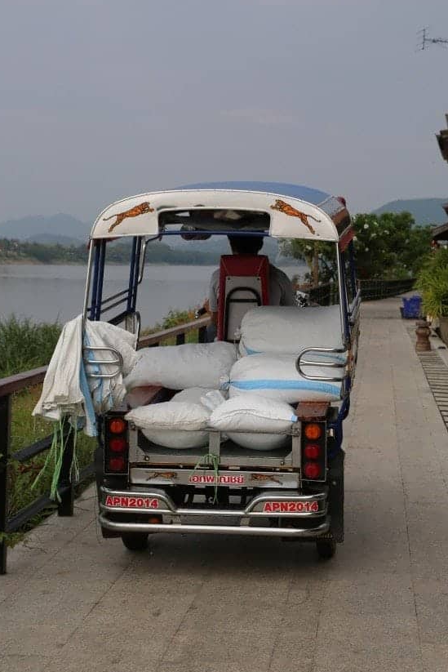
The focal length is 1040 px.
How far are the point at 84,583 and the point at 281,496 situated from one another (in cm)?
133

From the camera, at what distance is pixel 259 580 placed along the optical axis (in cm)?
647

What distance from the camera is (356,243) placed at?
5490 centimetres

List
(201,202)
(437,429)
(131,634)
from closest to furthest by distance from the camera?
1. (131,634)
2. (201,202)
3. (437,429)

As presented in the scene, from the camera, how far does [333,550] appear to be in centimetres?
688

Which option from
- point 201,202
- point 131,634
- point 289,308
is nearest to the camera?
point 131,634

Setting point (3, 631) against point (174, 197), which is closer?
point (3, 631)

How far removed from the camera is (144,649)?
5221 mm

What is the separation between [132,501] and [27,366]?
14316mm

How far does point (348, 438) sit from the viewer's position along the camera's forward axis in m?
11.7

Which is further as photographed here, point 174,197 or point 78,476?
point 78,476

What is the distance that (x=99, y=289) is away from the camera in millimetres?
7583

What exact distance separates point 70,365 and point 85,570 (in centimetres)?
138

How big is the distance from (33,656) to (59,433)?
1.99m

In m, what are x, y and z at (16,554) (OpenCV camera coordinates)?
(-1.38, 1.46, 6.96)

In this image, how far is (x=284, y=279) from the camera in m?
9.51

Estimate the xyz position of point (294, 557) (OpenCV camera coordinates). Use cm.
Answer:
(48, 149, 703)

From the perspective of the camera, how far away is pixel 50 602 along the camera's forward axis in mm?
5967

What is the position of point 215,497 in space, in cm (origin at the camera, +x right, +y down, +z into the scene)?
(-6, 105, 679)

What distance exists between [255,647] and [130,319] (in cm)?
383

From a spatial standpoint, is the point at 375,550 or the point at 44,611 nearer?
the point at 44,611

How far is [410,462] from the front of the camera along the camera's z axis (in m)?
10.4

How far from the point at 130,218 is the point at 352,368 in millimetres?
1973
